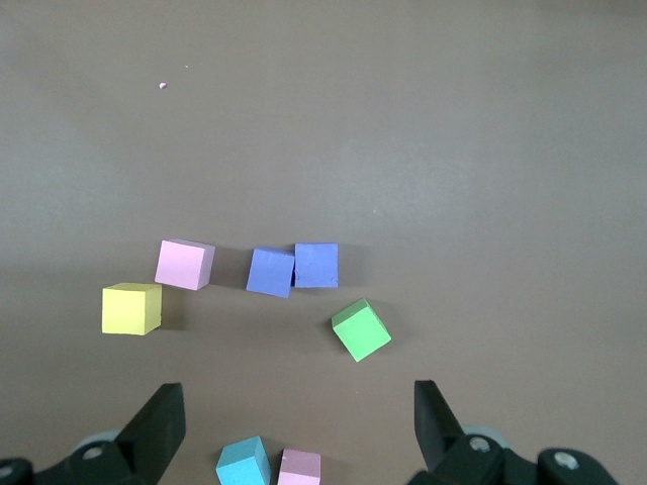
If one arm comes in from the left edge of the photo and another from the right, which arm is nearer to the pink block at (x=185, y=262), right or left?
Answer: left
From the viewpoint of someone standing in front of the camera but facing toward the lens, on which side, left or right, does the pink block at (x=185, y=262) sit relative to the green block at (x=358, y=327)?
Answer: right
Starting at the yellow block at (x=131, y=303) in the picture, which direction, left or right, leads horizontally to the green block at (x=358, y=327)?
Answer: right
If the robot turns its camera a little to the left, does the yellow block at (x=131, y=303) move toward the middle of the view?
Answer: yes
